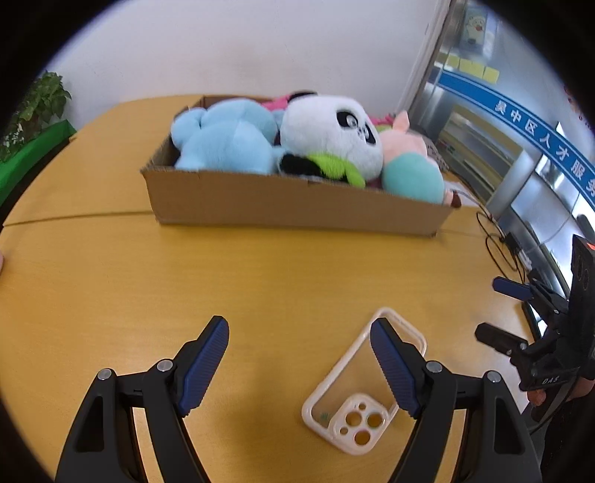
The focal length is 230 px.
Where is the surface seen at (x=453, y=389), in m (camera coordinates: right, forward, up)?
(0.055, 0.056, -0.049)

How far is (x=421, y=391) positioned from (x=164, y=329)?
193mm

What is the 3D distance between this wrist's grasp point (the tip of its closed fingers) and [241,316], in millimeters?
84

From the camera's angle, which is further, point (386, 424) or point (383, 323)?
point (386, 424)

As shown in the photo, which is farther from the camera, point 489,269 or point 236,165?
point 489,269

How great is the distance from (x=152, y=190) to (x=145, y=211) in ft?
0.22

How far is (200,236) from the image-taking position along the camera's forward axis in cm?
23.9

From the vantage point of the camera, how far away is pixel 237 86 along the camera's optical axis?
2.349 feet

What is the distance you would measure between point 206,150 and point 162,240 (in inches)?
4.38

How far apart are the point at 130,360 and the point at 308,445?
0.16 metres

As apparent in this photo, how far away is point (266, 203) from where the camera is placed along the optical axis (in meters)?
0.24

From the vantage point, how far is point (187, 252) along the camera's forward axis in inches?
8.73

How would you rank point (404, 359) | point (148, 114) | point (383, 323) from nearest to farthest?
point (404, 359)
point (383, 323)
point (148, 114)

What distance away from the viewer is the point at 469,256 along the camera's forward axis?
35.3cm

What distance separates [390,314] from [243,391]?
0.551 feet

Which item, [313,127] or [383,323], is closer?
[383,323]

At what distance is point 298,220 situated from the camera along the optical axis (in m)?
0.27

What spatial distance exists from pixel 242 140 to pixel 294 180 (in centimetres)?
8.5

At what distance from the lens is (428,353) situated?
206 millimetres

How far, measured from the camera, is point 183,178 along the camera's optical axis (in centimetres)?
18.9

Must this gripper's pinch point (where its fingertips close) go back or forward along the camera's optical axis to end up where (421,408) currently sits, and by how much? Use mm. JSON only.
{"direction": "back", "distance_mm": 74}

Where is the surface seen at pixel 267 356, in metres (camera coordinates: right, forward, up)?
(-0.026, 0.176, -0.087)

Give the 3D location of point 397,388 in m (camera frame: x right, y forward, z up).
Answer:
(0.042, 0.077, -0.057)

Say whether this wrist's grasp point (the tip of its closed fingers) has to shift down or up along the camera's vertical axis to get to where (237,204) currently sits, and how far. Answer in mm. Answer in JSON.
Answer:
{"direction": "up", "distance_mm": 86}

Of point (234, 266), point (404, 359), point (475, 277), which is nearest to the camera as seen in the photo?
point (404, 359)

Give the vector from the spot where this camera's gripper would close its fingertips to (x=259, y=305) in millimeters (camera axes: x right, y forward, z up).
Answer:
(-36, 75, -14)

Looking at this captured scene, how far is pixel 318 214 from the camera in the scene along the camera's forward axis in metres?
0.26
